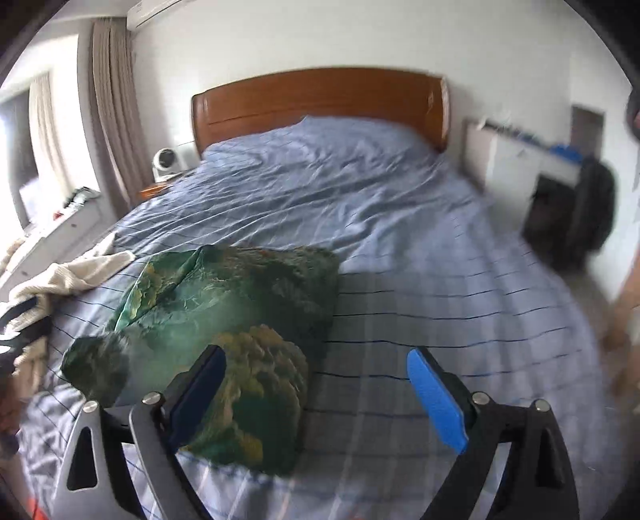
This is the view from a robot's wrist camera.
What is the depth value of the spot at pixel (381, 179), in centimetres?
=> Estimated at 91.3 centimetres.
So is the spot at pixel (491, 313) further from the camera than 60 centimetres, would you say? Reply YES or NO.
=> NO.
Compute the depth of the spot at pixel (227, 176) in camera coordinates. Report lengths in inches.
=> Roughly 43.5 inches.
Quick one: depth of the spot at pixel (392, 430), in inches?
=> 9.5 inches or so.
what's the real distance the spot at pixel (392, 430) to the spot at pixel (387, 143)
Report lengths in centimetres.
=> Looks like 127.0 centimetres.
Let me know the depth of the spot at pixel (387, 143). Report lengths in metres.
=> 1.122 metres.
